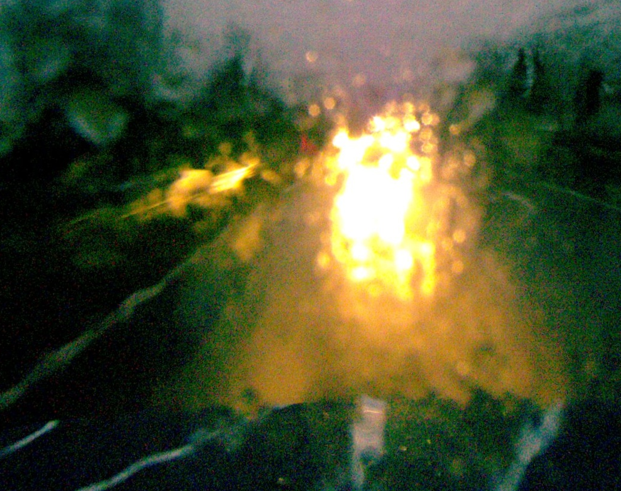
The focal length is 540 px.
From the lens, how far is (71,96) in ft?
38.8

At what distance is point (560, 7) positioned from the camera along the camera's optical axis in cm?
2866

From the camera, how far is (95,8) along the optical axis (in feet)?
34.6

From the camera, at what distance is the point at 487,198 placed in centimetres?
1142

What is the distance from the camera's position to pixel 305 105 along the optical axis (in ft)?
154

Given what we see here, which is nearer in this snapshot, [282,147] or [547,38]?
[547,38]

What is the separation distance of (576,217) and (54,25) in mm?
10607

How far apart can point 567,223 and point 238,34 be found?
732 inches

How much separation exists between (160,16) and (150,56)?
0.92m

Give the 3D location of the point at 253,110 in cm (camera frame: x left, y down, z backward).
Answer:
(246, -592, -2367)

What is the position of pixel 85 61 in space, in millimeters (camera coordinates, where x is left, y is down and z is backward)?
(4379, -3590, -10712)

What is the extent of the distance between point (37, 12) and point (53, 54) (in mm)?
1448

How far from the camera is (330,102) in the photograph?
4701 cm

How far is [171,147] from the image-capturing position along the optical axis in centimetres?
5069

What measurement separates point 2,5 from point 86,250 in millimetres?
7995

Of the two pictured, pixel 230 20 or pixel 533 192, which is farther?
pixel 230 20

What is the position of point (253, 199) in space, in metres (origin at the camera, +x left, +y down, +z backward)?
(1.37, -1.16, -13.70)

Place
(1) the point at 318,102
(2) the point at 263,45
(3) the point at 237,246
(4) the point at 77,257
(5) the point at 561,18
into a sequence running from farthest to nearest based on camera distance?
(2) the point at 263,45
(1) the point at 318,102
(5) the point at 561,18
(3) the point at 237,246
(4) the point at 77,257

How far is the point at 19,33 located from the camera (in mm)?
10343

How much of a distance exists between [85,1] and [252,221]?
569 centimetres

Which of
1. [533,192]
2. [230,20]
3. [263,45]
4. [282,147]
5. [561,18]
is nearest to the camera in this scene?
[533,192]

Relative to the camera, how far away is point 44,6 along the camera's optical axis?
10.7 meters

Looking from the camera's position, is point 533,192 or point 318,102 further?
point 318,102
